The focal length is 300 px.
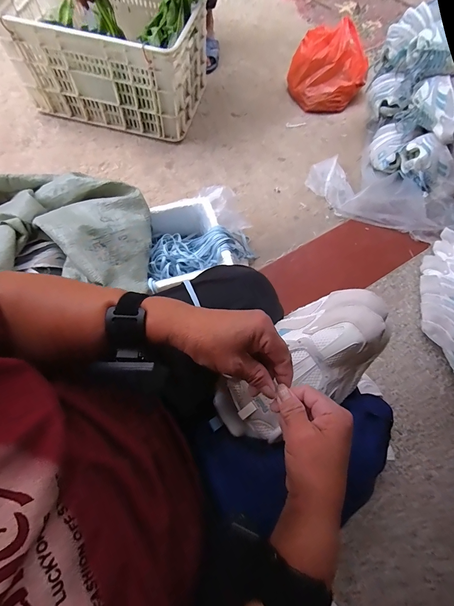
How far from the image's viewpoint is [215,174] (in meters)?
1.08

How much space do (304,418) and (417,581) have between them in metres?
0.80

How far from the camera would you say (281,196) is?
1057 mm

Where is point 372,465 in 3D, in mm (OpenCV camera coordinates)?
(188, 209, 393)

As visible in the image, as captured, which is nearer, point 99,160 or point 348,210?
point 348,210

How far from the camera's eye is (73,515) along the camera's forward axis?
0.20 meters

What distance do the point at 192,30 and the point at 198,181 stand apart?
0.44 meters

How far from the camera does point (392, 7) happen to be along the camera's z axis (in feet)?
4.87

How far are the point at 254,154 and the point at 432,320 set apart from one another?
0.81 m

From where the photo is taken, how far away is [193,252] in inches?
32.72

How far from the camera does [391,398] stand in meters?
0.85

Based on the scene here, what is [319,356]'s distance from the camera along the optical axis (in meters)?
0.38

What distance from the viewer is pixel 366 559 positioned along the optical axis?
719 mm

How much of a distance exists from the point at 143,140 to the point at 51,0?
0.51m

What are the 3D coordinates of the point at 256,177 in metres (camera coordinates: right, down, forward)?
(0.104, -0.446, 1.086)

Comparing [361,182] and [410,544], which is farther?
[361,182]

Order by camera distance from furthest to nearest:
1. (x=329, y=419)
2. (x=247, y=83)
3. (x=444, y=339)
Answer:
1. (x=247, y=83)
2. (x=444, y=339)
3. (x=329, y=419)

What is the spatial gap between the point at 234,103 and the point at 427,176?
0.76 metres

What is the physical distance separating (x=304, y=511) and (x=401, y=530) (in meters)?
0.74

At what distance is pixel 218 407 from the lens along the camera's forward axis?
0.42 meters

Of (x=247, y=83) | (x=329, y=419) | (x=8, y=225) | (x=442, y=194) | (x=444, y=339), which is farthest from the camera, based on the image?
(x=247, y=83)

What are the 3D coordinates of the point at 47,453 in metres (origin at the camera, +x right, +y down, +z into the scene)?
(-0.120, 0.101, 0.204)

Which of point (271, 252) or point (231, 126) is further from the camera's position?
point (231, 126)
